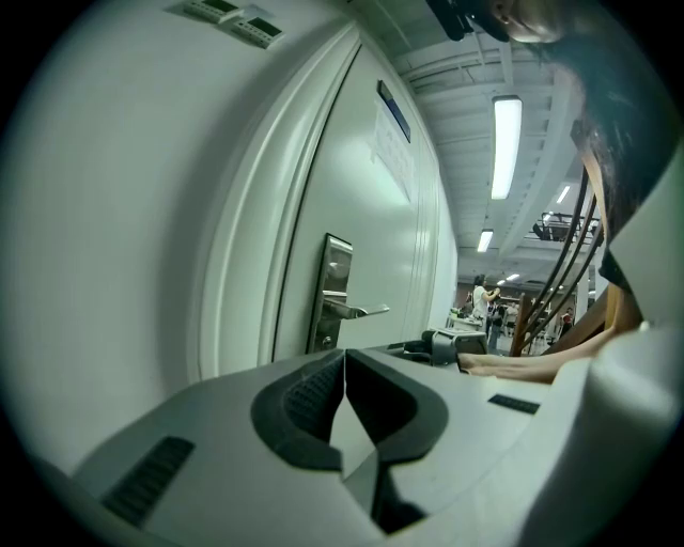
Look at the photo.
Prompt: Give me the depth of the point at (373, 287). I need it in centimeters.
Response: 40.8 centimeters.

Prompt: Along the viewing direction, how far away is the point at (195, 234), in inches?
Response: 5.0 inches.

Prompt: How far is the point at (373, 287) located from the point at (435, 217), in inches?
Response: 32.9 inches.

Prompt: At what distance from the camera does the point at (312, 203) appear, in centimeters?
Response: 24.4 centimeters.

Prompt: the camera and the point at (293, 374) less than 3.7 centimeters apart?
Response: No.

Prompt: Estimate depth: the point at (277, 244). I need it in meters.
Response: 0.206 meters.

